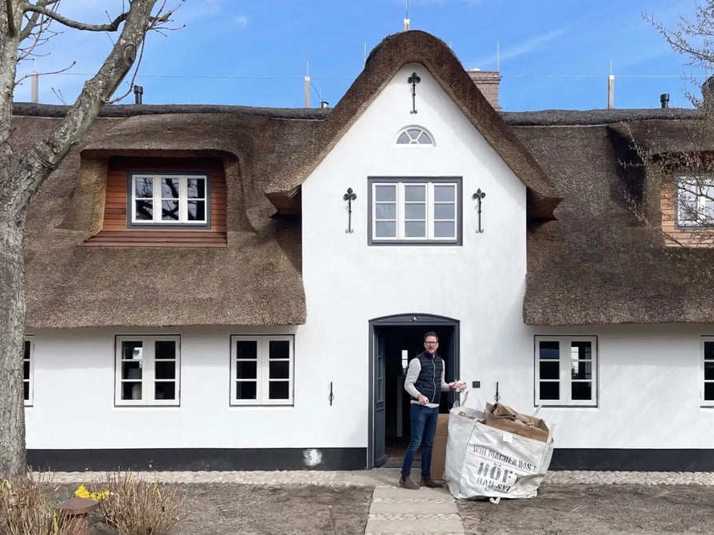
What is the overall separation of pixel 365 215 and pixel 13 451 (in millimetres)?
5225

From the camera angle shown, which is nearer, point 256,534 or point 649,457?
point 256,534

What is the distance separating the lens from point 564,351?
33.8 feet

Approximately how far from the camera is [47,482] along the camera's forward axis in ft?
25.5

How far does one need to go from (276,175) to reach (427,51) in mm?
2932

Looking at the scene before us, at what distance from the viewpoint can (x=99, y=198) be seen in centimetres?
1141

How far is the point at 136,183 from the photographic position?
11.6 meters

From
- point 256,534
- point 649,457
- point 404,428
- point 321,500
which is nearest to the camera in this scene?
point 256,534

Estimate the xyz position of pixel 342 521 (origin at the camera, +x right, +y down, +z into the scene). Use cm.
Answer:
(-15, 258, 751)

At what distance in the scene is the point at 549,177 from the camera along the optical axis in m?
11.2

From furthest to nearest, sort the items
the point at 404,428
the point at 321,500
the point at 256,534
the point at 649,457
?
the point at 404,428 → the point at 649,457 → the point at 321,500 → the point at 256,534

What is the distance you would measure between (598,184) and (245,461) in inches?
265

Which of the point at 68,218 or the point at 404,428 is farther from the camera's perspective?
the point at 404,428

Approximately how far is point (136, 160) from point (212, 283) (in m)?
2.77

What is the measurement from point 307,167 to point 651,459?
621 cm

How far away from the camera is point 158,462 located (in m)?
10.3

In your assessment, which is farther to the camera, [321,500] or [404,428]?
[404,428]

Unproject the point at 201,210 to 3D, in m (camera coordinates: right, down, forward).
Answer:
(-2.41, -0.88, 11.51)

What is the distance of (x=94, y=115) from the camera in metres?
8.03

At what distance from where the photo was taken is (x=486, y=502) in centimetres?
833

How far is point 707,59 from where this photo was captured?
823 cm

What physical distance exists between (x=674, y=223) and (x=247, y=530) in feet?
25.3

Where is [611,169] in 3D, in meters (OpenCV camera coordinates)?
(4.05, -1.56, 11.70)
